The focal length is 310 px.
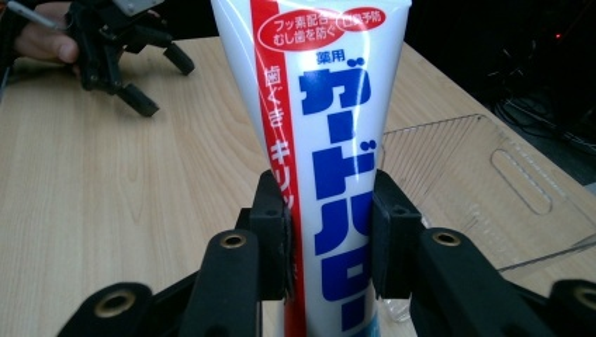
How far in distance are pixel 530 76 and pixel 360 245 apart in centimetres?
193.3

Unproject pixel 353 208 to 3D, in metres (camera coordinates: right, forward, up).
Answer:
(0.015, 0.083, -0.011)

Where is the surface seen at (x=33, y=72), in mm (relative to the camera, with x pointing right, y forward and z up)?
(-343, 393, 124)

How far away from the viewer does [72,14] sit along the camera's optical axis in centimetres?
30.4

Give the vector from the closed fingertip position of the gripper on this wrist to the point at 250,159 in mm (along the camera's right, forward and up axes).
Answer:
(-59, 219, 16)

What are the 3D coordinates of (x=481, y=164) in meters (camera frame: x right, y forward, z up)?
(0.147, 0.243, 0.003)

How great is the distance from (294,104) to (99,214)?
0.269 meters

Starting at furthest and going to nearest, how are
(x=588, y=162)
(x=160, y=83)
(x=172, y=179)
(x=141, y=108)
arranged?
(x=588, y=162) > (x=160, y=83) > (x=141, y=108) > (x=172, y=179)

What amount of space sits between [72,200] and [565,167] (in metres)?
1.736

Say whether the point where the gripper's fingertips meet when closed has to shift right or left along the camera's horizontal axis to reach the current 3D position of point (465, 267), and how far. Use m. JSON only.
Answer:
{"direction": "right", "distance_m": 0.024}

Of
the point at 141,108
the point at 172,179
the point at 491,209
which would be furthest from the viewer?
the point at 141,108

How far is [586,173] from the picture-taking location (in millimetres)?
1321

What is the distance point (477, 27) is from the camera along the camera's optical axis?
1279 mm

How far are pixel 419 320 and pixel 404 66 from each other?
0.496m

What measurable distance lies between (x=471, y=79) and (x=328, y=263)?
1.605 m

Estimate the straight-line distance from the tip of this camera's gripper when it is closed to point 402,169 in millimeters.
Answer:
155

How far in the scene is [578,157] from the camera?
54.29 inches

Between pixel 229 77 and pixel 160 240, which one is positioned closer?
pixel 160 240

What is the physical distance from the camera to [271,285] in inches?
3.04

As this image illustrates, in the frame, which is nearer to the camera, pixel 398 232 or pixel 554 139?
pixel 398 232

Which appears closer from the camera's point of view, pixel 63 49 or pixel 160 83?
pixel 63 49

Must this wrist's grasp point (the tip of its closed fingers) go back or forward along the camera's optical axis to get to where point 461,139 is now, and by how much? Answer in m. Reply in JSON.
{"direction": "forward", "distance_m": 0.126}

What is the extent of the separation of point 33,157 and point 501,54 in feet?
5.350

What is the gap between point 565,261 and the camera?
0.950 feet

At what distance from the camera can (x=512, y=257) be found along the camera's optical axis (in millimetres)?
229

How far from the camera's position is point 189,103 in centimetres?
38.2

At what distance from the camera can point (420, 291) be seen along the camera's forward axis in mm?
70
